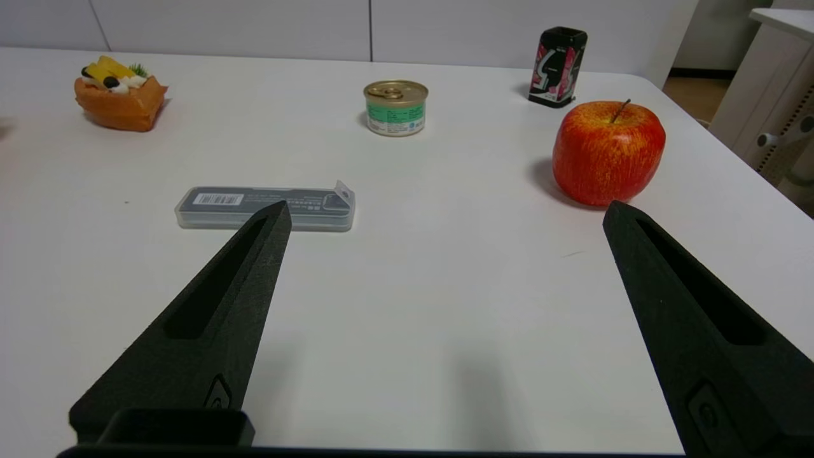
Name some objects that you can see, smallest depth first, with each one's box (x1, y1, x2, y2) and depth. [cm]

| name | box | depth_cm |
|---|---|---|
| red apple | [553, 101, 666, 206] | 28.8 |
| gray plastic case | [176, 181, 355, 232] | 29.8 |
| small tin can | [364, 80, 429, 137] | 39.8 |
| small tin can | [528, 27, 588, 108] | 44.5 |
| white cabinet | [371, 0, 696, 87] | 55.9 |
| white cabinet | [92, 0, 369, 60] | 58.8 |

